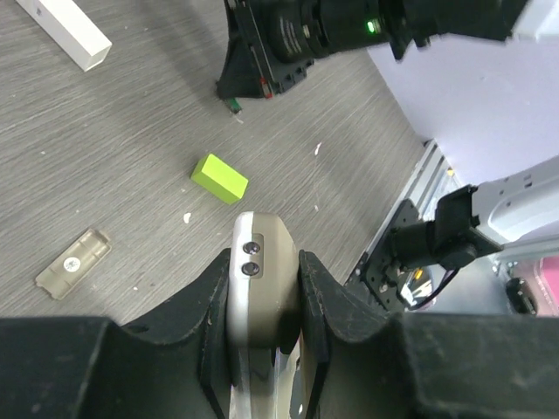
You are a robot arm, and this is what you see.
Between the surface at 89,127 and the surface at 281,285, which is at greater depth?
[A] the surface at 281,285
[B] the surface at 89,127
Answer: [B]
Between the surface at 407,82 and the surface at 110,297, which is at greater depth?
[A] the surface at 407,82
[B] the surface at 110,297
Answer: [A]
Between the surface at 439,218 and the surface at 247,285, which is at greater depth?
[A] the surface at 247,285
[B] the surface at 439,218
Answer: [B]
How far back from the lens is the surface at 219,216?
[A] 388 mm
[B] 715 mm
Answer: [A]
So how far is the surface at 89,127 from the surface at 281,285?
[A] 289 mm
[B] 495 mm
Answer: [A]
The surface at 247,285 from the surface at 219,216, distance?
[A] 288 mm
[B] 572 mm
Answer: [A]
